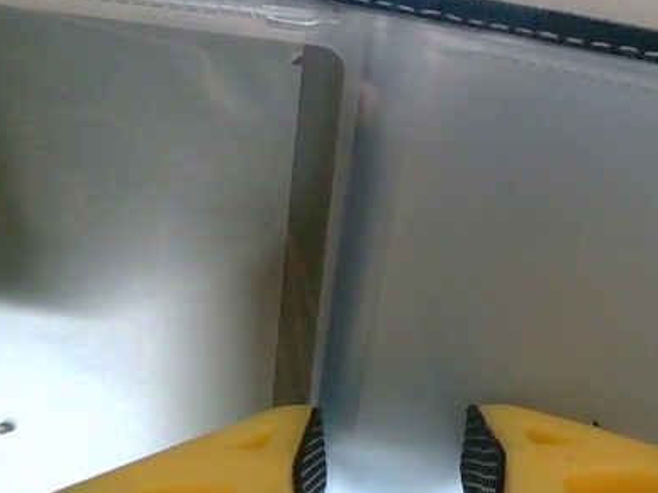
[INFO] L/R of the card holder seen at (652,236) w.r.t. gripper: right
